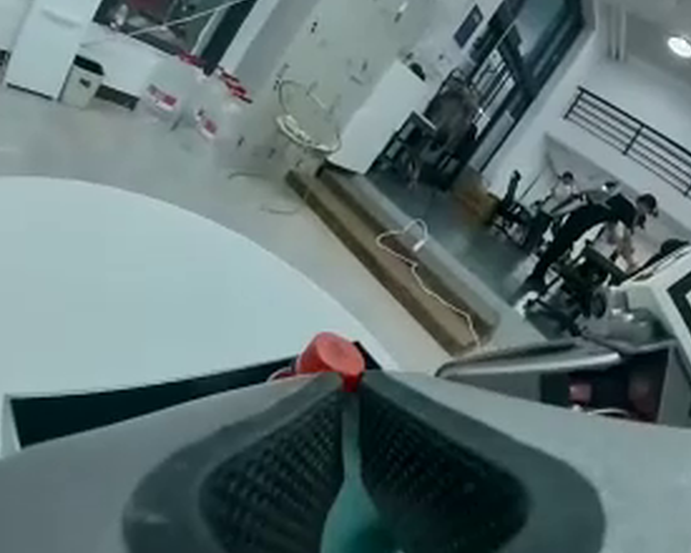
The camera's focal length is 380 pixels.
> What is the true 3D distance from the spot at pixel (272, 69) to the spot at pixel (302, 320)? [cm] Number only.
220.9
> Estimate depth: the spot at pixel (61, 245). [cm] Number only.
25.9
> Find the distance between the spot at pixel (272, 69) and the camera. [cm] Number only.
211.3
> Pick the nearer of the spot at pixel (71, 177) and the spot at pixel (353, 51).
spot at pixel (71, 177)
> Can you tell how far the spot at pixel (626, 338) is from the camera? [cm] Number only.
19.5
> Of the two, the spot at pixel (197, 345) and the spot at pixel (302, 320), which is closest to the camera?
spot at pixel (197, 345)
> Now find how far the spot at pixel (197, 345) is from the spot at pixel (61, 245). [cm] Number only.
13.2
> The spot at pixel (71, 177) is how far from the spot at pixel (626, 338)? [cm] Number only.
172.4
